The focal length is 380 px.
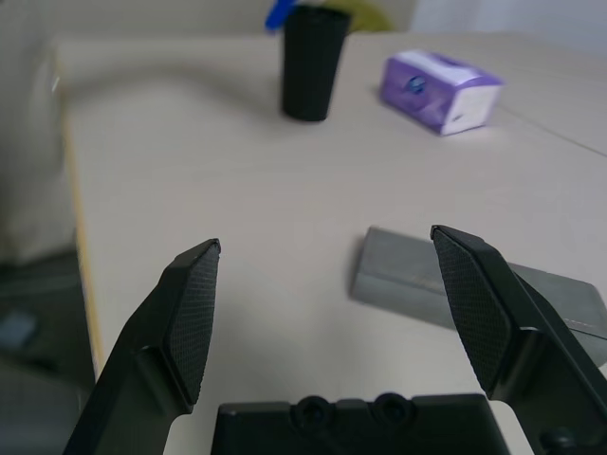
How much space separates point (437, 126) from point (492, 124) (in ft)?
0.36

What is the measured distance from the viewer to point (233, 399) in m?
0.19

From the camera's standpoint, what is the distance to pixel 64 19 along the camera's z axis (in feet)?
3.16

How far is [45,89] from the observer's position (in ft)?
3.35

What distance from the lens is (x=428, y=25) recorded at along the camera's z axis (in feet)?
4.44

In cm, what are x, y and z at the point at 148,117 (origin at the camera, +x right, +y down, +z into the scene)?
(-17.1, -12.7, 42.5)

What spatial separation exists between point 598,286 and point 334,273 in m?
0.21

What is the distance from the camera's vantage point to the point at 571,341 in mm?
74

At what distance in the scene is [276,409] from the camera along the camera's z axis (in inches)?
2.49

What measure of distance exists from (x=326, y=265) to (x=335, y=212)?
2.63 inches

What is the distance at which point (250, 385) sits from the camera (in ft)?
0.66

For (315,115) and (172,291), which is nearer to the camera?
(172,291)

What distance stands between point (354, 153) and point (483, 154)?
163 millimetres

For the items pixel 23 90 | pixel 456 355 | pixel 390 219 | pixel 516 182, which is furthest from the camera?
pixel 23 90

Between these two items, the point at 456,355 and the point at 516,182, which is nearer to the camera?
the point at 456,355

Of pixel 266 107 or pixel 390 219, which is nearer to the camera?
pixel 390 219

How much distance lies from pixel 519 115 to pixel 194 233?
20.47 inches

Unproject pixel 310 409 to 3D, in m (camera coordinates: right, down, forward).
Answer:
(0.002, 0.032, 0.064)

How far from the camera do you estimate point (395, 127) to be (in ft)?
1.57

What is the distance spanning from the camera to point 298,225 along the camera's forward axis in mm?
309

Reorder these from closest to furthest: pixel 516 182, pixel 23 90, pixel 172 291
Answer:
pixel 172 291
pixel 516 182
pixel 23 90

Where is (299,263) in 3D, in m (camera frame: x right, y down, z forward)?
(0.001, 0.027, 0.275)

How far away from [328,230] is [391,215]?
0.213 feet
